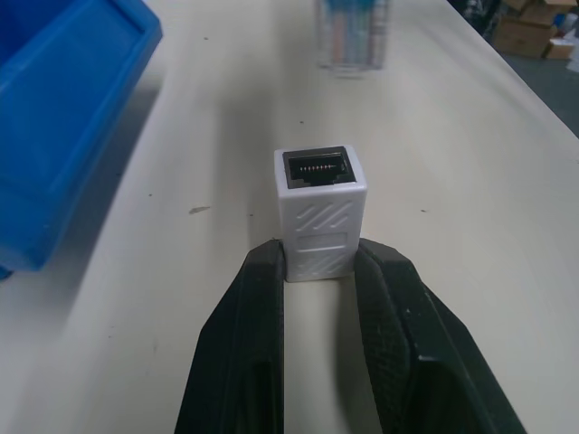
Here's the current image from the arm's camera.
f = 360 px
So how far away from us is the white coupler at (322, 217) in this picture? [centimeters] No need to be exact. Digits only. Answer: 9
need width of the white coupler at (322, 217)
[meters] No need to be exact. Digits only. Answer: 0.02
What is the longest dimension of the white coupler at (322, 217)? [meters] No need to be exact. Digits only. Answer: 0.04
